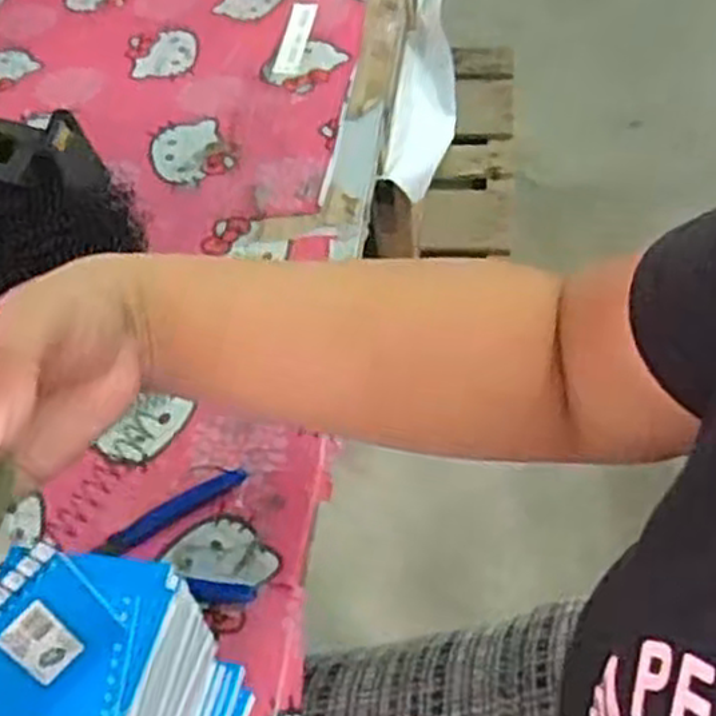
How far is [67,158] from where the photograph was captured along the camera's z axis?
74.8cm

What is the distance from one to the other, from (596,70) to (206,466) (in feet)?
4.775

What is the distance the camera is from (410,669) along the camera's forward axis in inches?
23.72

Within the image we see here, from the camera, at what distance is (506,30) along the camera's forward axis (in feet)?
5.929

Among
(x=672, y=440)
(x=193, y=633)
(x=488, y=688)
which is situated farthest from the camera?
(x=488, y=688)

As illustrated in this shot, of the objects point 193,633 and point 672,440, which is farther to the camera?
point 193,633

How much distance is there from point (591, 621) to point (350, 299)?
158 millimetres

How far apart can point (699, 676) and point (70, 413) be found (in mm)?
249

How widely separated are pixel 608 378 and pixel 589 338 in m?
0.018

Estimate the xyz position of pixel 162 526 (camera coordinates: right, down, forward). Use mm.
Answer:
(-124, 102, 638)

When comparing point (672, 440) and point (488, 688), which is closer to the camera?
point (672, 440)

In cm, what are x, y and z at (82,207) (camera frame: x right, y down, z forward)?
(-21.7, -12.3, 74.5)

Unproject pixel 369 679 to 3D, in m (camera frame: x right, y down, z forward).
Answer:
(0.009, 0.185, 0.605)

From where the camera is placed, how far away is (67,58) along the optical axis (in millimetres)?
930

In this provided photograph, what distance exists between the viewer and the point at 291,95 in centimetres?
86.4

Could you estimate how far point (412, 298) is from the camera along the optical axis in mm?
417

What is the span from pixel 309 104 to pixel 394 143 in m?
0.441

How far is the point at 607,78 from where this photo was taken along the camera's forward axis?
182.3 centimetres

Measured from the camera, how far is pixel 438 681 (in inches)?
23.28

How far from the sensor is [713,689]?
286mm

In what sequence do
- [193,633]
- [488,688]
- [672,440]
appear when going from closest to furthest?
[672,440] → [193,633] → [488,688]

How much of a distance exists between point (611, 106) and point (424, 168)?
69.2 centimetres
